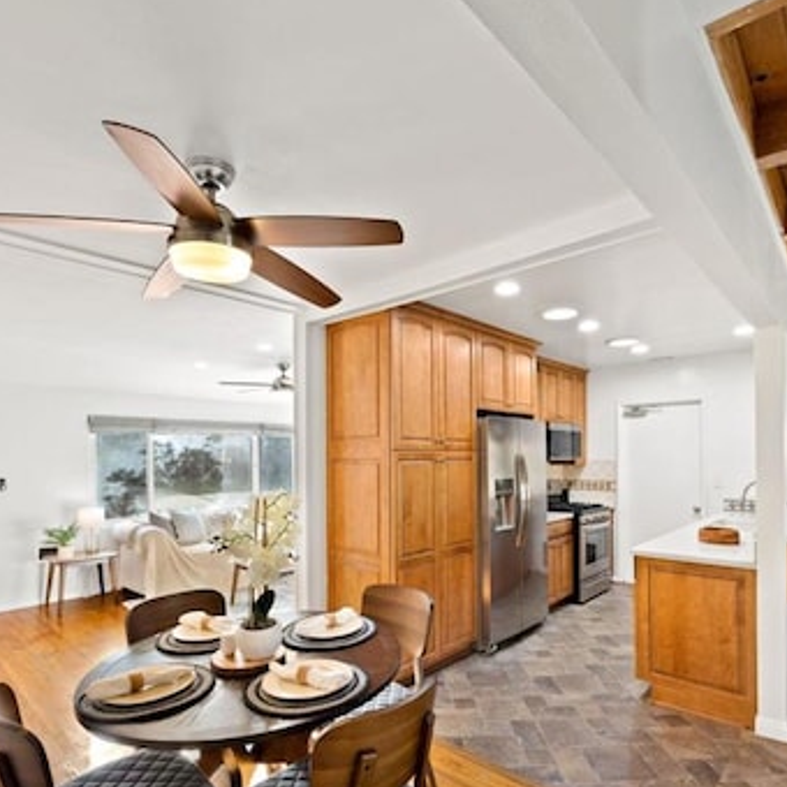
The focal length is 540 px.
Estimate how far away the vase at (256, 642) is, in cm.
179.5
